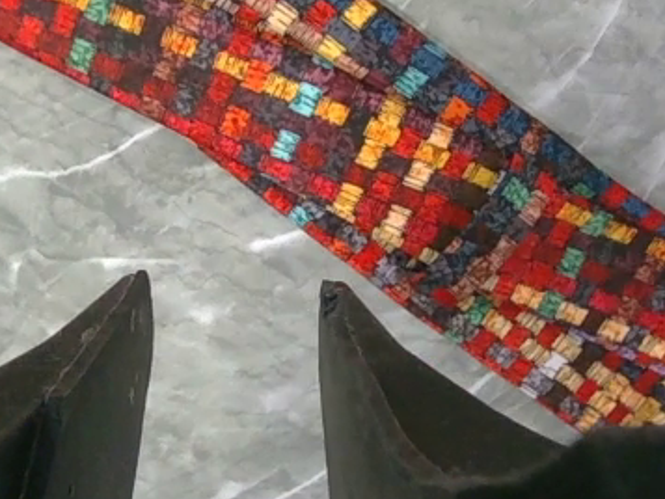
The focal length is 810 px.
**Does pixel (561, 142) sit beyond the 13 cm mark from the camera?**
yep

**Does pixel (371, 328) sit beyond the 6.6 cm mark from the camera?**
yep

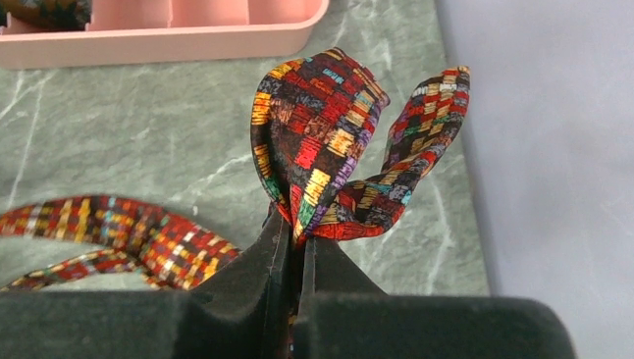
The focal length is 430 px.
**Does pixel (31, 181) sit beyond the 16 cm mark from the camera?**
yep

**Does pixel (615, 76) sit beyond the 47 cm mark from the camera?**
nope

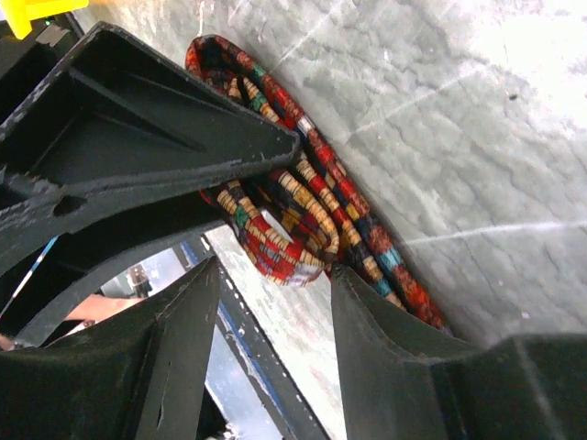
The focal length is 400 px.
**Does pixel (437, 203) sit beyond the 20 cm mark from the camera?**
nope

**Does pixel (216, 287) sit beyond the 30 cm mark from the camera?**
nope

